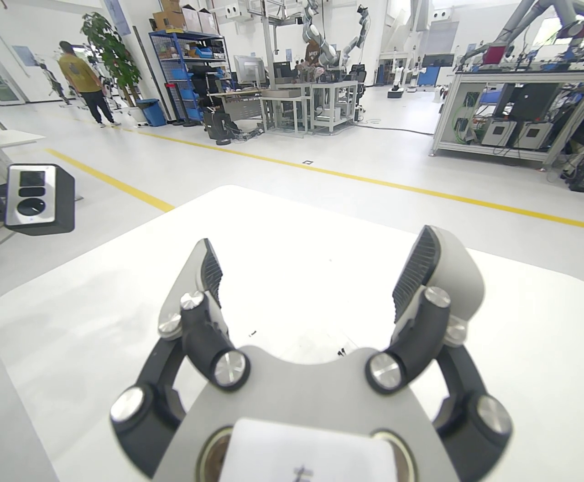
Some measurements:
From where the camera is, is point (x=249, y=36) the more distant one compared to point (x=382, y=148)? Answer yes or no. Yes
How much larger is the depth of point (x=300, y=85) than that of point (x=511, y=174)? I need it in centimeters. Digits only. 126
Seen from the camera, which is farther off, point (x=541, y=227) or point (x=391, y=131)? point (x=391, y=131)
I'd like the distance from the camera to point (x=285, y=69). I need it in centimeters. Digits only. 384
How far apart are point (x=382, y=148) and point (x=541, y=227) in real space, point to point? I need it in centimeters. Digits only. 214
